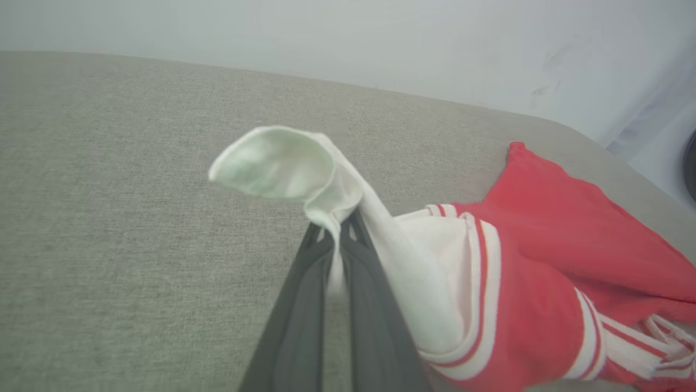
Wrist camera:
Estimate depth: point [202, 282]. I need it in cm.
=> roughly 14.3 cm
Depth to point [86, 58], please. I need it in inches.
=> roughly 12.3 in
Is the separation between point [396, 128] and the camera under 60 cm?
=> yes
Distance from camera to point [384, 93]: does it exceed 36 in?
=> no
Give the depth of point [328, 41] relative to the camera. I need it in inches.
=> roughly 21.2 in
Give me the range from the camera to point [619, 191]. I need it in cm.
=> roughly 35.3 cm
